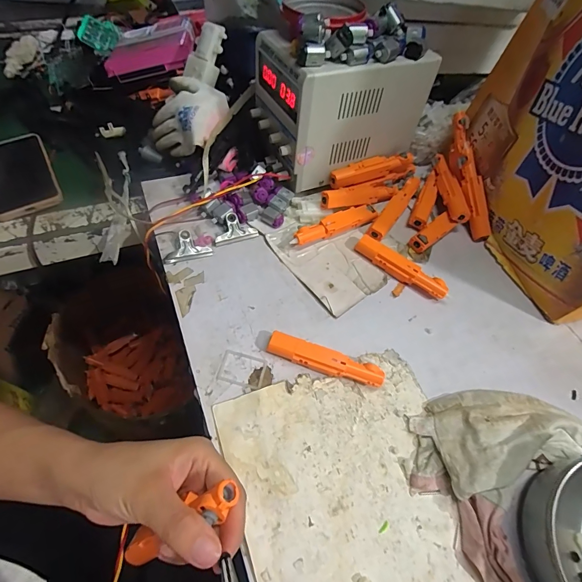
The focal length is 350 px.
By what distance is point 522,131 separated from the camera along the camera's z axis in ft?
1.31

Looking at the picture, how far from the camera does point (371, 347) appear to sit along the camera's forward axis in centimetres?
39.0

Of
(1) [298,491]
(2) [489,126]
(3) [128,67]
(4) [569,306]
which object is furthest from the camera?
(3) [128,67]

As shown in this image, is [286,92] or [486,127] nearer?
[286,92]

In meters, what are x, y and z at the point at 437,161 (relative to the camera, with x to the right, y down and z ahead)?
(0.211, -0.185, 0.508)

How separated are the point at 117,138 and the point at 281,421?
483 mm

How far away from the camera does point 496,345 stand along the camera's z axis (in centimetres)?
40.7

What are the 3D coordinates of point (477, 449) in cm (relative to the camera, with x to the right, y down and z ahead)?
(17.1, 14.6, 32.5)

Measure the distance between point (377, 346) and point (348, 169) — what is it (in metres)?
0.24

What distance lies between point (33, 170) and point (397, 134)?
0.57 meters

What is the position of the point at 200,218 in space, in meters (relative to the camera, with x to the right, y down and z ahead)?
(-0.114, -0.091, 0.444)

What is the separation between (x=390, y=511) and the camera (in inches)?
12.32

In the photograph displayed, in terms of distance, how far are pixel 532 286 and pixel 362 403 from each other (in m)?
0.27

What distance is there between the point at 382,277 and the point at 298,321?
0.403 feet

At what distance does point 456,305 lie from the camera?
42.7 cm

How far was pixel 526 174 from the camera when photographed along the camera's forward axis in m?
0.40

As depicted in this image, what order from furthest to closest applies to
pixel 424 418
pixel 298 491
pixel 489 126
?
pixel 489 126 > pixel 424 418 > pixel 298 491

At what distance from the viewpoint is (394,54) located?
383 millimetres

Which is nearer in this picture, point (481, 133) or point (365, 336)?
point (365, 336)

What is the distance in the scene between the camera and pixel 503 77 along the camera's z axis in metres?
0.42

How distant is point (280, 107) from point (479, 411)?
1.330 feet

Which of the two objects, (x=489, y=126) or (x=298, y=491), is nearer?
(x=298, y=491)

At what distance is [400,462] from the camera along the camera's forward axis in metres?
0.33
